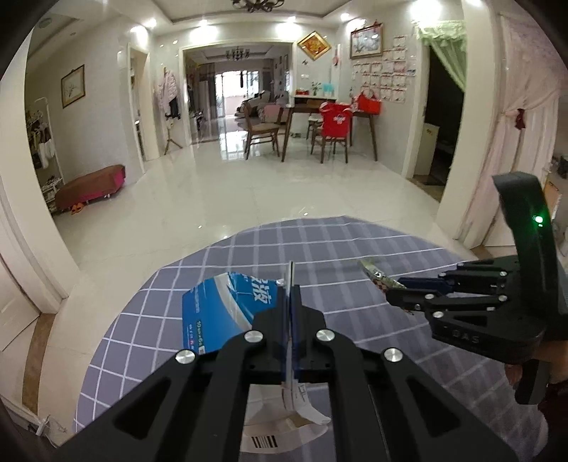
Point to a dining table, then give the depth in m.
x=305, y=109, 2.39 metres
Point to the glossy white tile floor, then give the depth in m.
x=270, y=192, 1.98 metres
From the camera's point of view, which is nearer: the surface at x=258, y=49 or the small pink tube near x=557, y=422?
No small pink tube in view, so I can't say.
